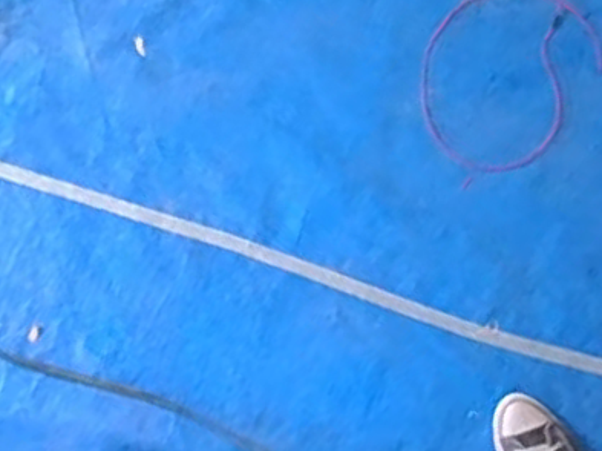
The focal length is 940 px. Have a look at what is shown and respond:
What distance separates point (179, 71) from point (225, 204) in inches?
9.47

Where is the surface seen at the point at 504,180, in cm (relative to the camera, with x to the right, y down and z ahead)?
(32.7, -7.3, 150.7)

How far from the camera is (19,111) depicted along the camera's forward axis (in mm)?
1526

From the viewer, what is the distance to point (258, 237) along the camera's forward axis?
1.493 meters

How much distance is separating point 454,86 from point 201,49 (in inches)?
16.65

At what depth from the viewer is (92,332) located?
147.9 centimetres

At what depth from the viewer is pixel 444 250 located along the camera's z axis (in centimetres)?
149.0

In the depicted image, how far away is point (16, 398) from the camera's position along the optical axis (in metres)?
1.444

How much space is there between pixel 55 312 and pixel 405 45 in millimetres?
713

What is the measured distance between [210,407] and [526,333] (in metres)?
0.500

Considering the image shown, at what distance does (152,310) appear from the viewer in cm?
148.0

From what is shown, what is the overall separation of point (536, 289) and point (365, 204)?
29.9 cm

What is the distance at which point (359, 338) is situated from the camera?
145.4cm

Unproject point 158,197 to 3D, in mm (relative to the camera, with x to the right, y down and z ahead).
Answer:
(-231, -46, 1515)

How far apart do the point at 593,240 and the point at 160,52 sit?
765mm

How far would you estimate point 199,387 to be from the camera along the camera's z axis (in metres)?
1.452

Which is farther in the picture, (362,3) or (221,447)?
(362,3)

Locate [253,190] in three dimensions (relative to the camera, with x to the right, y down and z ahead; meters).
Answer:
(-0.077, -0.056, 1.507)

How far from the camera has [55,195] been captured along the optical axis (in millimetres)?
1509
